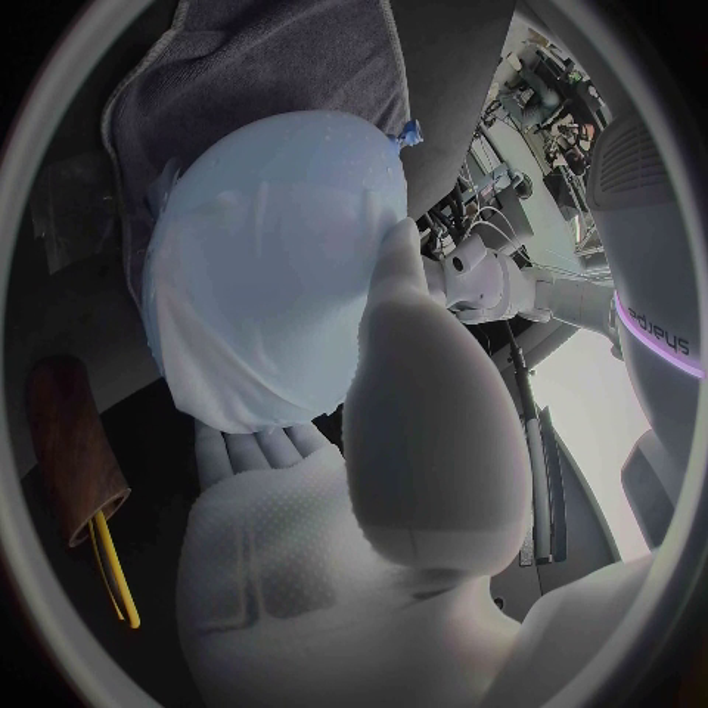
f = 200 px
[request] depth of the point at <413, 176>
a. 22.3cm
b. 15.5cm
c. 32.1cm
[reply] c
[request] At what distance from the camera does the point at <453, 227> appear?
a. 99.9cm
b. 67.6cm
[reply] b
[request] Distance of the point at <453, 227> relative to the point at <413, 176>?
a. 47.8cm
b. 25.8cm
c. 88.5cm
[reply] a
